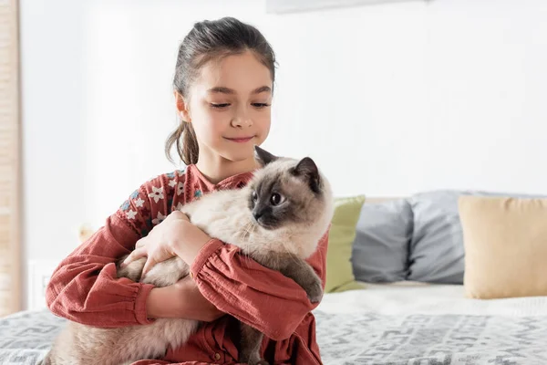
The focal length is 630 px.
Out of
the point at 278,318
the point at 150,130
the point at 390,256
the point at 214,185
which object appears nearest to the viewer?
the point at 278,318

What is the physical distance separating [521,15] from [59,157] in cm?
282

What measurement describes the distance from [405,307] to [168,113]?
1.97 m

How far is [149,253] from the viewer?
51.4 inches

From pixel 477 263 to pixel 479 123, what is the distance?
88 cm

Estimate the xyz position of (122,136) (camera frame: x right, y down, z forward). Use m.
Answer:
(-0.93, -0.28, 3.91)

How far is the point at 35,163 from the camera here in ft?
13.4

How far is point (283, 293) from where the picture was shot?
115cm

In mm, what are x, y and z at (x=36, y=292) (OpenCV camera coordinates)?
(-1506, 699, 4031)

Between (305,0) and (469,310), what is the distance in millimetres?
1884

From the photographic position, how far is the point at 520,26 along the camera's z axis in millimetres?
3115

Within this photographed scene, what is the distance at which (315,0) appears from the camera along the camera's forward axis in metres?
3.43

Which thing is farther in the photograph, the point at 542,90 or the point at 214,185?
the point at 542,90

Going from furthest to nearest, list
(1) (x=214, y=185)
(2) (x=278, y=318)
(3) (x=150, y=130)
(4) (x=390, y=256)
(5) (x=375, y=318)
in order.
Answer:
(3) (x=150, y=130)
(4) (x=390, y=256)
(5) (x=375, y=318)
(1) (x=214, y=185)
(2) (x=278, y=318)

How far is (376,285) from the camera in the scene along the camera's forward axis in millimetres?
2971

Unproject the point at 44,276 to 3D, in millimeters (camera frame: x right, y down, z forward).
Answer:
(-1457, 599, 4023)

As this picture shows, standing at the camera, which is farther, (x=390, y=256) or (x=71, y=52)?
(x=71, y=52)

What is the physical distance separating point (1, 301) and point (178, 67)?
10.2 feet

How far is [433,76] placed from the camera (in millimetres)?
3301

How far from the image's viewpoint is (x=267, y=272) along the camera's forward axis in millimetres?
1179

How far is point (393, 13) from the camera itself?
132 inches

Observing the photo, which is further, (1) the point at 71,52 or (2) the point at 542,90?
(1) the point at 71,52

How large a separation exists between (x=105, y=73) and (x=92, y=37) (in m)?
0.24
